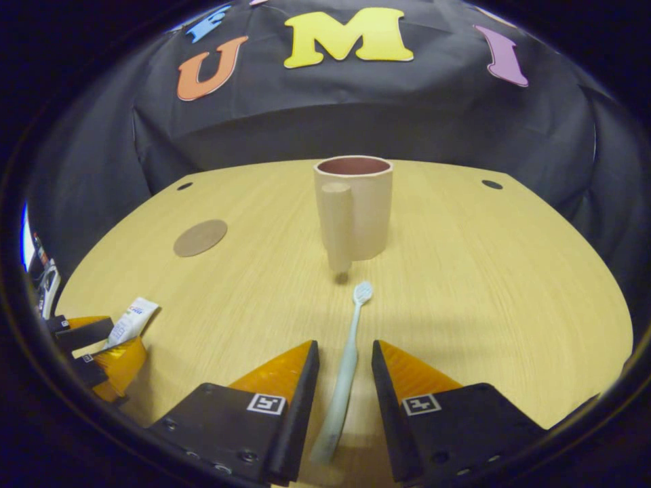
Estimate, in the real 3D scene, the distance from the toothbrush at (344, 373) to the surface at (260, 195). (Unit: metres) 0.362 metres or so.
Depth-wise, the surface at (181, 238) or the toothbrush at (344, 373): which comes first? That's the toothbrush at (344, 373).
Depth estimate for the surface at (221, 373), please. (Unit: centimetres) Depth: 12.9 centimetres.
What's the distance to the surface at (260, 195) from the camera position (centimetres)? The depth is 39.1 centimetres.
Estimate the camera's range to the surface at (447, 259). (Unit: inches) The surface at (447, 259) sits about 8.1 inches away.
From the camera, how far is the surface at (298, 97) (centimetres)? Roughly 45.5 centimetres.
